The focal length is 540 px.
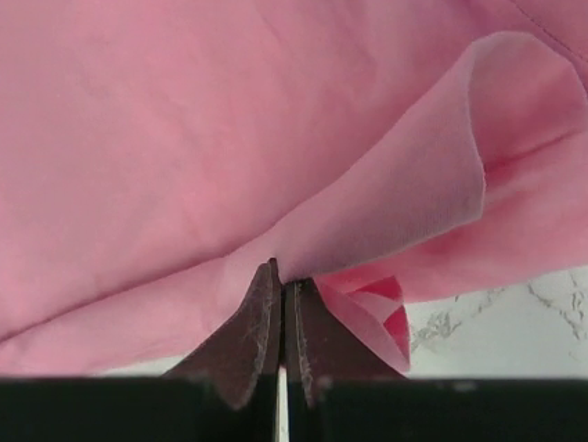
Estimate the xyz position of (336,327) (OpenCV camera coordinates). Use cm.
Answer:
(0.8, 1.9, 9.9)

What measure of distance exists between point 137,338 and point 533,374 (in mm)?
236

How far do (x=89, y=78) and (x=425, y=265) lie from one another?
197 millimetres

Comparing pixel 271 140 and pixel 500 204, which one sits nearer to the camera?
pixel 500 204

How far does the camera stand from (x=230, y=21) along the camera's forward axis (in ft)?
0.775

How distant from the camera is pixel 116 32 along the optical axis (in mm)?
264

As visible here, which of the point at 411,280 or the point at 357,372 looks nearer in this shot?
the point at 357,372

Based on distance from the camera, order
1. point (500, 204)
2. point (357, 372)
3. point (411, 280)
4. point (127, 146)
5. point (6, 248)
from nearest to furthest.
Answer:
point (357, 372) < point (500, 204) < point (411, 280) < point (127, 146) < point (6, 248)

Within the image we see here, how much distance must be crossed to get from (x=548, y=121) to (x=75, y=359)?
342 millimetres

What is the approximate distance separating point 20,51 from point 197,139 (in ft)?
0.392

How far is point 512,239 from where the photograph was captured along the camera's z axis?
0.221m

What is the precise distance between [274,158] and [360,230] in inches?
3.90

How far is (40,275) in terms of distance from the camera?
0.377 meters

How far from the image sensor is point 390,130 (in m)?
0.222

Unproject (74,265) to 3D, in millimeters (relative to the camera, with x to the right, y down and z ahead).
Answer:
(-145, 29, 357)

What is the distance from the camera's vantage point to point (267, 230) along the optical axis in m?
0.277

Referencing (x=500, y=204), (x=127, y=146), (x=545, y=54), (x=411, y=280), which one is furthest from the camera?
(x=127, y=146)

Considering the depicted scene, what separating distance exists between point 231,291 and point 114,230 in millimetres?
85

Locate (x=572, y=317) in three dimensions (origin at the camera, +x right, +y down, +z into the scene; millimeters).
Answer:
(119, 41, 231)

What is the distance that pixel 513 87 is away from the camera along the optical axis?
0.199m

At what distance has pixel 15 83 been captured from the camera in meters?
0.308

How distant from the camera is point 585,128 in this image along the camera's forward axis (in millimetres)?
192
